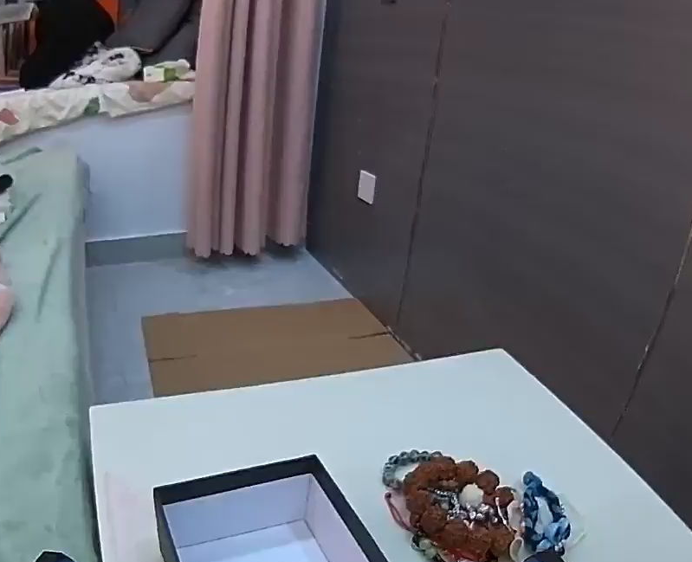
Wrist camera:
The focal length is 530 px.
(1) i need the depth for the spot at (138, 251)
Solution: Close to 182 centimeters.
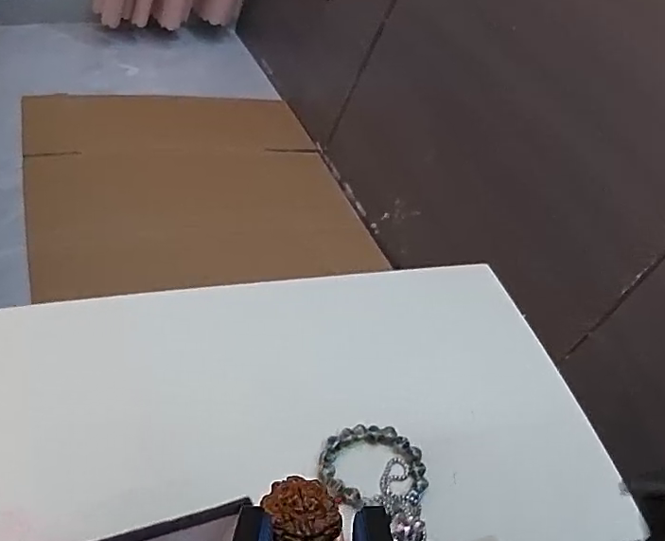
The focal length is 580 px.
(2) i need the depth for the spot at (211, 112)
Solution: Close to 137 centimeters.
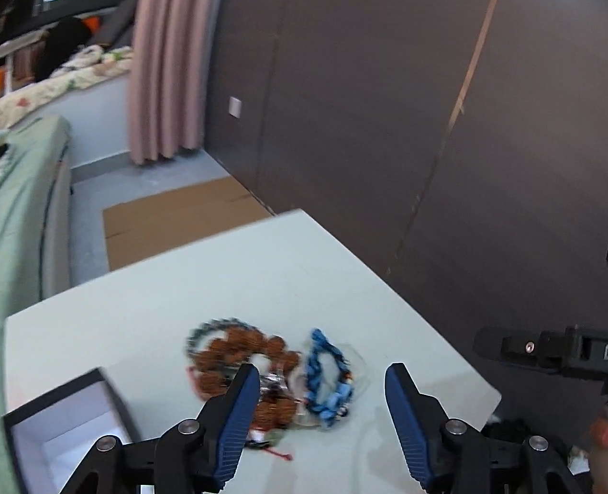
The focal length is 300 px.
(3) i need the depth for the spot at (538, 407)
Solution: Close to 46 centimeters.
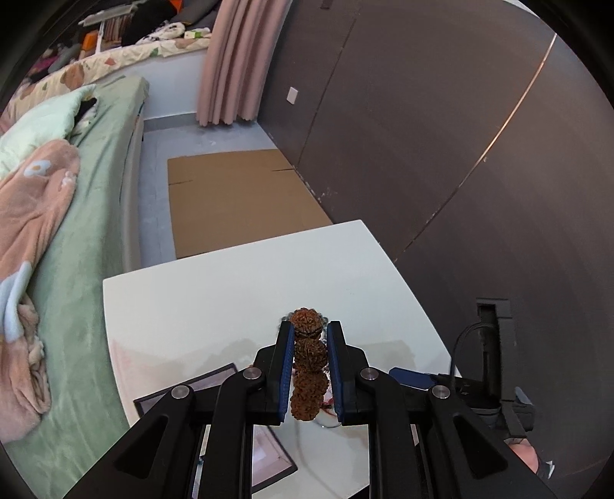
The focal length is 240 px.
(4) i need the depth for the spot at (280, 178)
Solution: Close to 117 centimeters.
